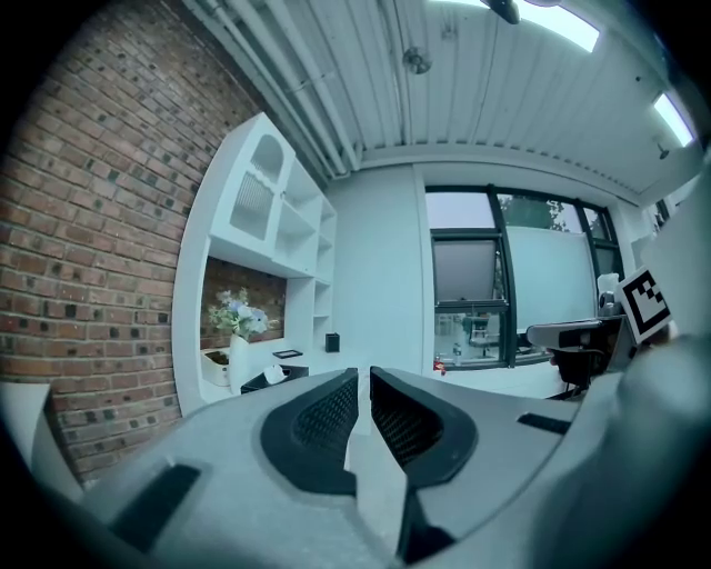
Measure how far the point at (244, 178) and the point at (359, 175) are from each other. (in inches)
About 64.6 in.
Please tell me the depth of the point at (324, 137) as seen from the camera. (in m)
Maybe 1.172 m.
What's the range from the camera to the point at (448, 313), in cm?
Estimated at 169.6 cm.
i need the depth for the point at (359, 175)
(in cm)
The depth is 180.7 cm.
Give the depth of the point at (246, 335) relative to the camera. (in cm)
The point at (246, 335) sits about 45.2 cm away.
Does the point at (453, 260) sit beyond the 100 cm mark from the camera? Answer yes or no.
yes
